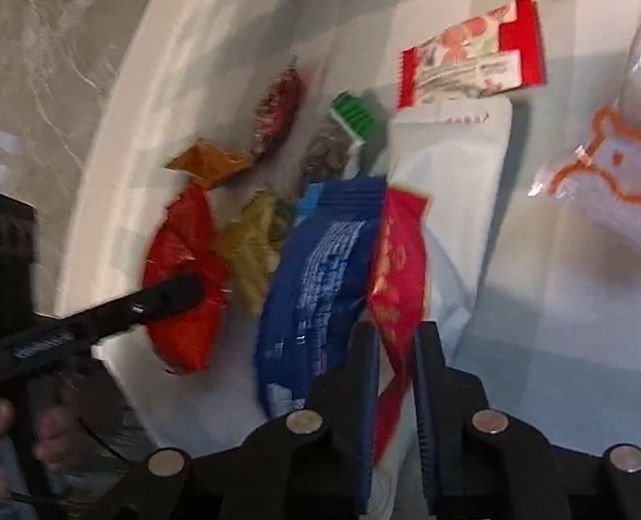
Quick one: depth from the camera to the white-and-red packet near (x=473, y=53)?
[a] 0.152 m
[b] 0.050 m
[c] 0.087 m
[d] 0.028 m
[a]
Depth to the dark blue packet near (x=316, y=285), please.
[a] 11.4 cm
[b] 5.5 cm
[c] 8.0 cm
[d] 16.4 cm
[d]
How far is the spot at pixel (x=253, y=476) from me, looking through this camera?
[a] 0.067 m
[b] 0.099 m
[a]
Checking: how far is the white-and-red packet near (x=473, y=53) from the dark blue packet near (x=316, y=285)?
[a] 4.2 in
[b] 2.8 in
[a]
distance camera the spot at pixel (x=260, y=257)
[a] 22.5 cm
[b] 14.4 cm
[a]
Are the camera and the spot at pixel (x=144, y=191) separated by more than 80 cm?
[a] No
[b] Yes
[a]
